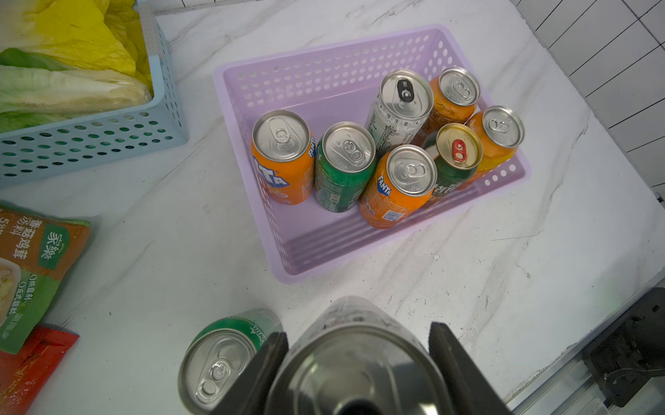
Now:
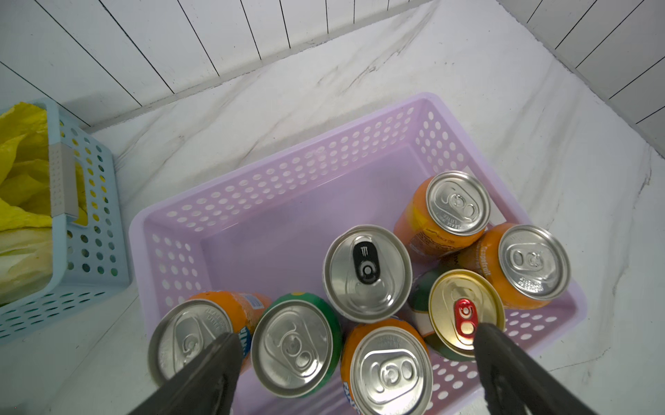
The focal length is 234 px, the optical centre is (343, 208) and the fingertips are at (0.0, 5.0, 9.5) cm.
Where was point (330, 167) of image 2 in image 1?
[359, 75]
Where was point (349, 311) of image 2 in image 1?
[393, 113]
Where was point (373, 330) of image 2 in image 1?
[401, 146]
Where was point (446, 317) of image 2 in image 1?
[447, 149]
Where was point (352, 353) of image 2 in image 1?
[386, 159]
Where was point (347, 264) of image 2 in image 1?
[393, 90]
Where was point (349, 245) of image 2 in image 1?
[395, 80]
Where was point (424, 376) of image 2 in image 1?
[431, 175]
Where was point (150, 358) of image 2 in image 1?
[252, 140]
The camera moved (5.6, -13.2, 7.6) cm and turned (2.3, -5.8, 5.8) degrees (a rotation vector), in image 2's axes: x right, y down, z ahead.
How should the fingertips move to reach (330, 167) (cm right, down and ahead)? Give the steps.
In image 1: (359, 75)
Lens distortion: small, but non-square pixels can throw off triangulation
Depth by eye ≈ 29.1 cm
Right of the camera ≈ -1.6 cm
Down from the camera ≈ -4.8 cm
Offset = (right, down, depth) - fingertips = (-1.6, -4.8, 29.1) - (0.0, 5.0, 9.5) = (-1.6, -9.8, 19.6) cm
Is that point where the fingertips would close? no
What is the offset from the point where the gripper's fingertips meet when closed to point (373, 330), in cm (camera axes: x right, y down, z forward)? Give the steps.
In image 1: (401, 146)
Lens distortion: small, but non-square pixels can throw off triangulation
Depth by eye ≈ 15.5 cm
Right of the camera ≈ 1.9 cm
Down from the camera ≈ 7.5 cm
Offset = (right, down, depth) - fingertips = (1.9, 7.5, 15.5) - (0.0, 5.0, 9.5) = (1.9, 2.5, 6.0) cm
Is that point where the fingertips would close? no
